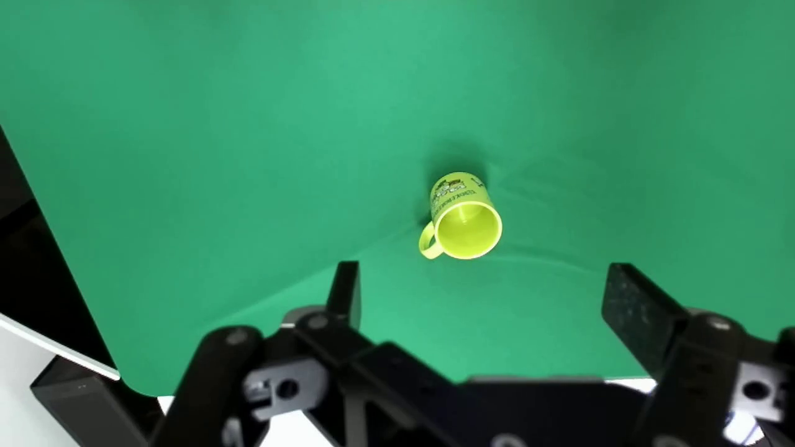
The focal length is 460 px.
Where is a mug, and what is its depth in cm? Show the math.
Pixel: (467, 230)
Opposite edges: (460, 259), (463, 172)
Span in pixels = √((463 - 460)² + (259 - 172)²) = 87 px
Physical span ≈ 12.0 cm
Distance = focal length · physical span / span in pixels = 460 · 12.0 / 87 = 63.4 cm
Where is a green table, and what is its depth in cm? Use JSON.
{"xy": [248, 156], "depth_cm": 62.7}
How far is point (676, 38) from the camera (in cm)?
56.5
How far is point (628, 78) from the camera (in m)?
0.586
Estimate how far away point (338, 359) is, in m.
0.099
